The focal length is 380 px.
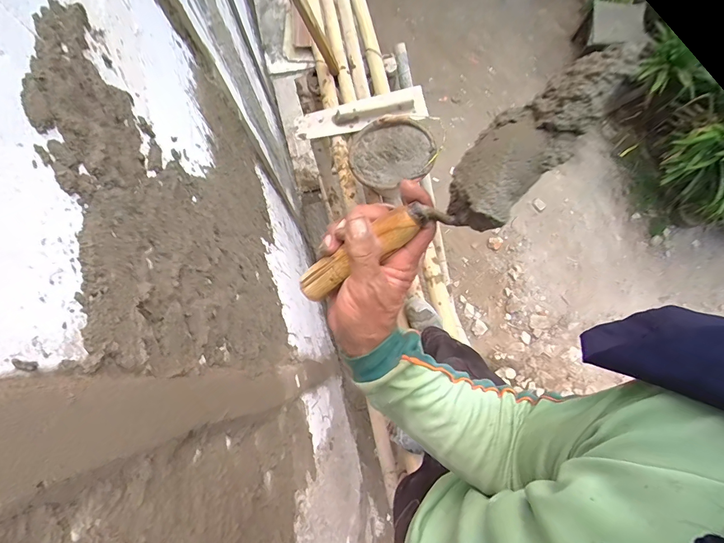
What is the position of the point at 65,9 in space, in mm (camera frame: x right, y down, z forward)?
(-403, -356, 513)

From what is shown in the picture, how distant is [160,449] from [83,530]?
0.12 metres

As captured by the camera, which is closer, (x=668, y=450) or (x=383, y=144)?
(x=668, y=450)

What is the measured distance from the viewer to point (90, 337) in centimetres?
40.3

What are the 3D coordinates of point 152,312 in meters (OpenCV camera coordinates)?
(-0.294, 0.058, 0.528)

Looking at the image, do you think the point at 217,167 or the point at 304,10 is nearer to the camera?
the point at 217,167

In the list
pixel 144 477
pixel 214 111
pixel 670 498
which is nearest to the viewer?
pixel 670 498

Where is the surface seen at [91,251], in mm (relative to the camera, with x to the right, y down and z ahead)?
(-313, -23, 436)

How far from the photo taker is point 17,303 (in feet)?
1.08

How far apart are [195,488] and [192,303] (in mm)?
288

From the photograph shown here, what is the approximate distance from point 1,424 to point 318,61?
168.8 centimetres

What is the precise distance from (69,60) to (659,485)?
72.6 centimetres

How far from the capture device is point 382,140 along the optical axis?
4.463 ft

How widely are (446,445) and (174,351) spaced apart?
405 mm

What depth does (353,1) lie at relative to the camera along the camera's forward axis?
1.75 meters

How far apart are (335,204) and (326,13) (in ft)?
2.90

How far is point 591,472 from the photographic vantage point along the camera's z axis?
239 mm

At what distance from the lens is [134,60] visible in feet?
2.30

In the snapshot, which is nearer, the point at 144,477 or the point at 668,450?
the point at 668,450

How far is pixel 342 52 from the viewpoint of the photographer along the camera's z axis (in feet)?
5.64

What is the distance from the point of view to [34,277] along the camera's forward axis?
1.157ft

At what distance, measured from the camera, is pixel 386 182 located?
132.2 cm

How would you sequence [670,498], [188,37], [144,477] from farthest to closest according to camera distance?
[188,37] > [144,477] > [670,498]
